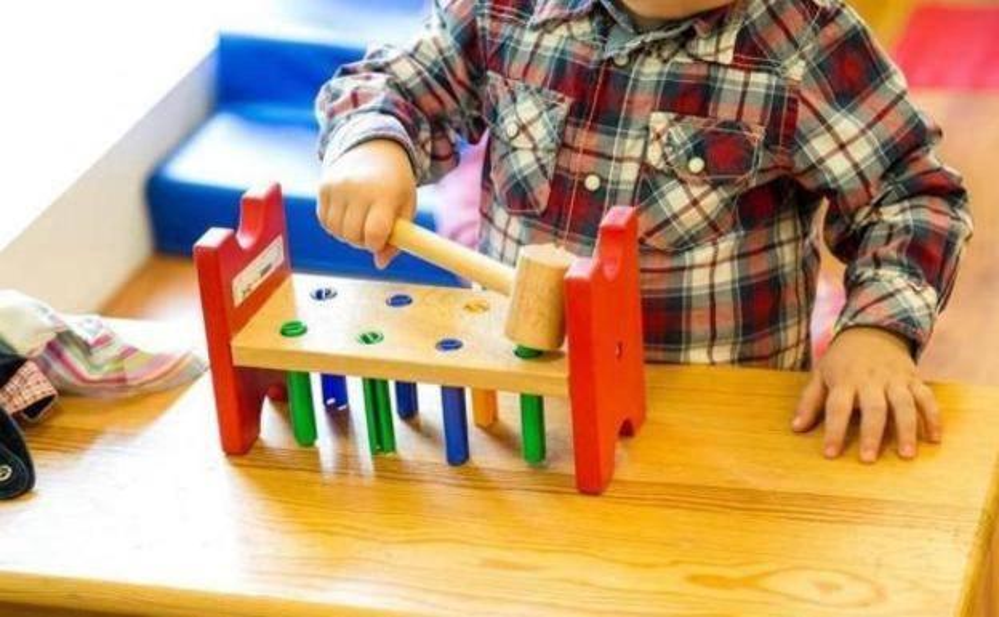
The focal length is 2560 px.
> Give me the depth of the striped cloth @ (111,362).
The distance from the camera to the striped cloth @ (111,362) comes out to 1.45 m.
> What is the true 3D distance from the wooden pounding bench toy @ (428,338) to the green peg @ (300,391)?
The Euclidean distance from the wooden pounding bench toy @ (428,338) to the green peg @ (300,391) measures 0.08 m.
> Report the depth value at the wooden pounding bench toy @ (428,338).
The distance from the camera to the wooden pounding bench toy @ (428,338) comes out to 1.34 m.
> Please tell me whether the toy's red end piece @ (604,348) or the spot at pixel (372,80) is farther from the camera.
From the camera's viewpoint, the farther of the toy's red end piece @ (604,348) and the spot at pixel (372,80) is the spot at pixel (372,80).
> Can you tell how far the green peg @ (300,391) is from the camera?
Measured from the camera, the green peg @ (300,391) is 1.37 m away.
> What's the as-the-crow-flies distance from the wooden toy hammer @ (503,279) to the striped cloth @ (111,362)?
Measured in 3D, the distance from the wooden toy hammer @ (503,279) to the striped cloth @ (111,362) is 0.26 m.
